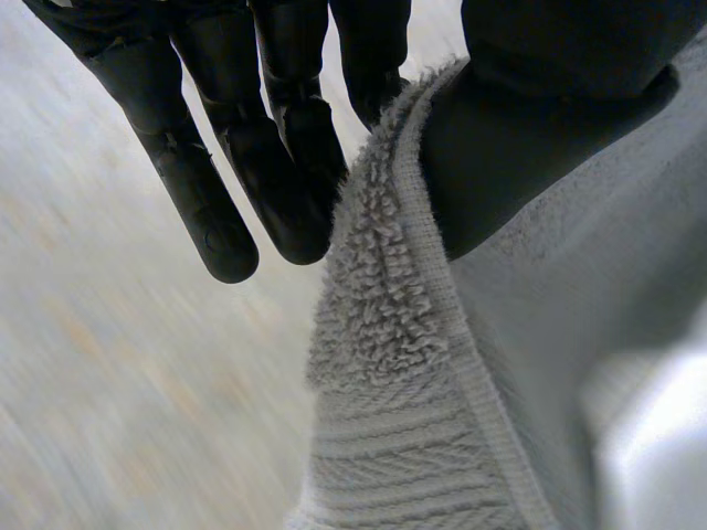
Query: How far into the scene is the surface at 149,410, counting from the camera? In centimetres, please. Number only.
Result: 53.2
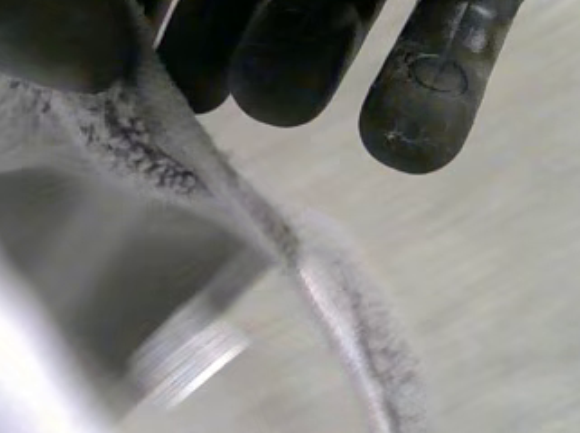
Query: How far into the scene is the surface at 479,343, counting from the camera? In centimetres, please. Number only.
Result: 61.0
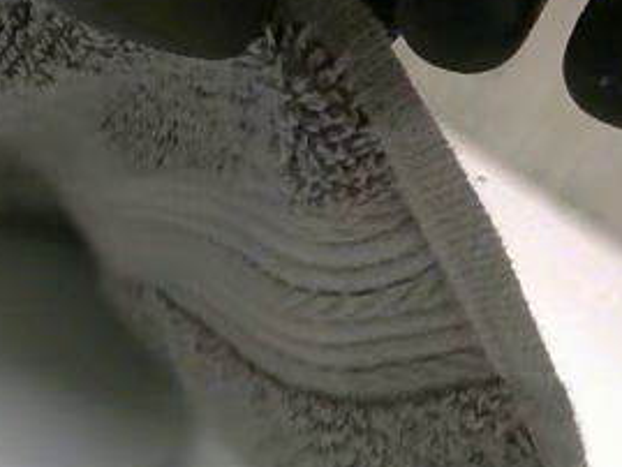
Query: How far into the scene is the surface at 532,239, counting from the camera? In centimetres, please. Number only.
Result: 61.5
